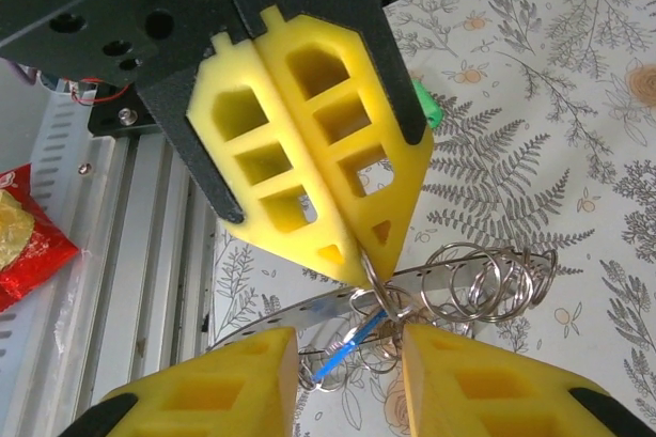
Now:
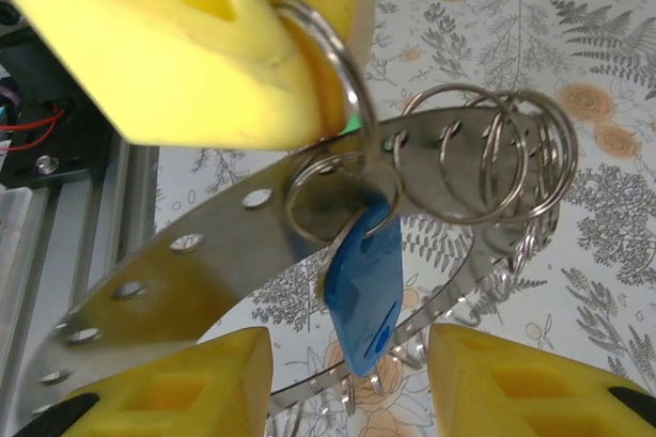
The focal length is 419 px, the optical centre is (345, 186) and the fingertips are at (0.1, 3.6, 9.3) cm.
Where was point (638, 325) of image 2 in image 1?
out of view
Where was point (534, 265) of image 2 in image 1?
[573, 253]
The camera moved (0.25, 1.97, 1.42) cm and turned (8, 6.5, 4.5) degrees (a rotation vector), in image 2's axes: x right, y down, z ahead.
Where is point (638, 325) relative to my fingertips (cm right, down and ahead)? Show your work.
Same point in image 1: out of view, so can't triangulate
Depth ~ 21.8 cm
Right of the camera ~ 15.5 cm
Down from the camera ~ 7.3 cm
Offset = (right, down, depth) - fingertips = (15.5, 7.3, 21.8) - (0.1, 3.6, 9.3) = (15.4, 3.7, 12.5) cm
Between the fingers? no
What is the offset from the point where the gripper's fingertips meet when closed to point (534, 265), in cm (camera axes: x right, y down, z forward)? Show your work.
Same point in image 1: (573, 253)
Lens distortion: small
Without the rotation = (573, 253) rotated by (-8, -6.5, -4.5) degrees = (527, 293)
Disparity in y = 293 - 265 = 28 px
Pixels from centre = 293 - 186 = 107 px
Depth = (focal length * move down - pixels from centre * move ahead) / disparity = (419 * 1.97 - 107 * 1.42) / 28 = (825.43 - 151.94) / 28 = 673.49 / 28 = 24.1 cm
Right of the camera ~ 11.0 cm
Down from the camera ~ 4.6 cm
Offset = (right, down, depth) - fingertips = (11.0, 4.6, 24.1) - (0.1, 3.6, 9.3) = (10.9, 1.0, 14.8) cm
Between the fingers? no
